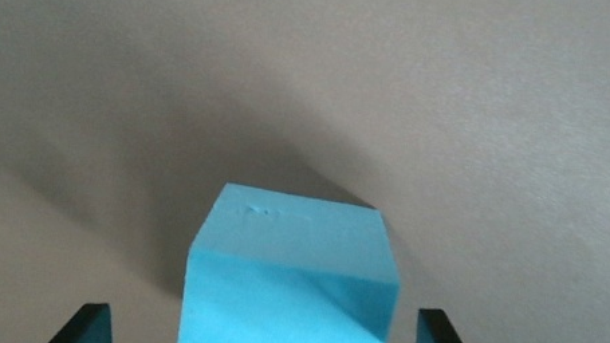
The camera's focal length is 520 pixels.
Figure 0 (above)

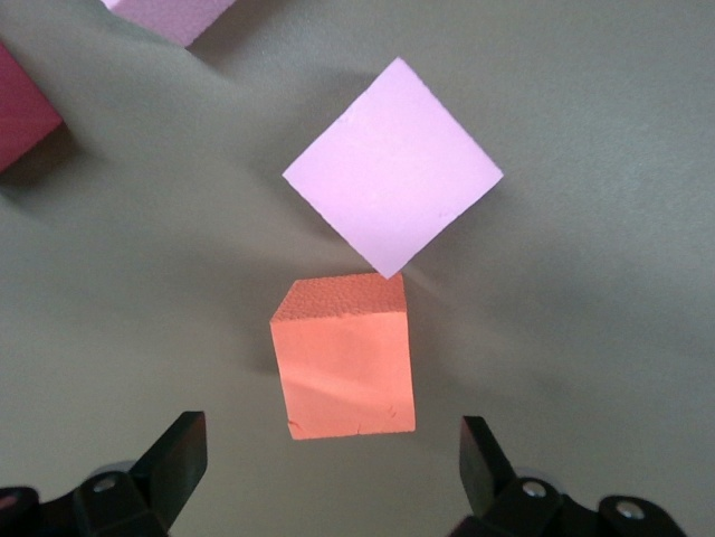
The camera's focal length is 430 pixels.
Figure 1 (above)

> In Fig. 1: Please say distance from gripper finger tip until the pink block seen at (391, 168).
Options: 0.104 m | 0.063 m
0.104 m
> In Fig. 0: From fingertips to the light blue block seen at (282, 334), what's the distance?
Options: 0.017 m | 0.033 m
0.017 m
